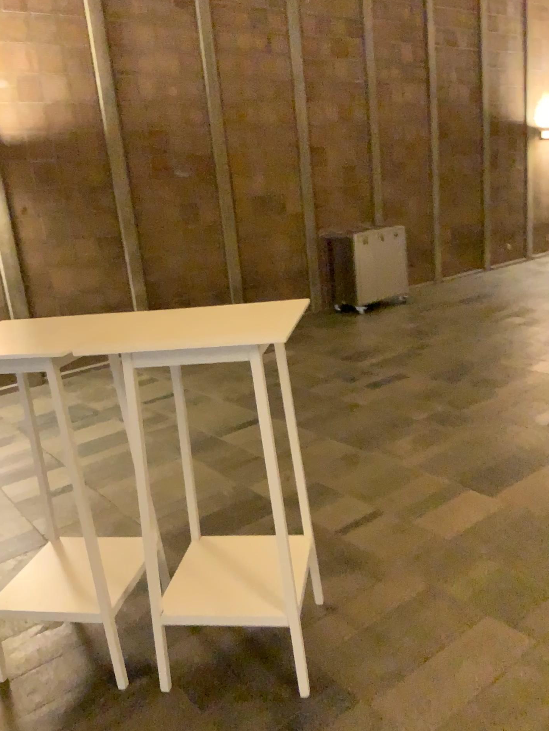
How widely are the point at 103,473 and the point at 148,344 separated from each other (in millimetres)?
2168

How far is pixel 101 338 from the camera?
1.86 metres

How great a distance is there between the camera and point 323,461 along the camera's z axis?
3690mm

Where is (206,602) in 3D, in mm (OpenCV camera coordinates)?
(-218, 757, 2007)

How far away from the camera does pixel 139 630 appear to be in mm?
2283

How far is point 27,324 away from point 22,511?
162 cm

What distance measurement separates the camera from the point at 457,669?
2022 millimetres

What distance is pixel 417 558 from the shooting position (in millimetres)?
2640

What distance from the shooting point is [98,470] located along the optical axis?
3710 mm

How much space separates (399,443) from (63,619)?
2258 mm

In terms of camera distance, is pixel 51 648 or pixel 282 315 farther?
pixel 51 648

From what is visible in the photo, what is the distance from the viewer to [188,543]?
2.69 meters

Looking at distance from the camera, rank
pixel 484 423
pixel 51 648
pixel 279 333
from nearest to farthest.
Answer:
pixel 279 333 → pixel 51 648 → pixel 484 423

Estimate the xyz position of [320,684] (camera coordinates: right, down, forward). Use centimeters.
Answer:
(15, 103, 202)

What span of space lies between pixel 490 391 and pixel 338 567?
7.82 ft

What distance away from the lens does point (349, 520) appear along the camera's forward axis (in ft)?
9.84

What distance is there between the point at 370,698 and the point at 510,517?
1.27m

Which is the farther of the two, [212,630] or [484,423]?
[484,423]

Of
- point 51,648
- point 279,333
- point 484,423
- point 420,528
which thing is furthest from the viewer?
point 484,423

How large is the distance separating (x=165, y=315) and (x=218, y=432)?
231cm

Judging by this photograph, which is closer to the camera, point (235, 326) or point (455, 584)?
point (235, 326)

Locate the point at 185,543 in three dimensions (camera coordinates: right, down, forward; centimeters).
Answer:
(-40, 81, 284)

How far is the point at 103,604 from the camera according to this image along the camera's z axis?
6.68ft
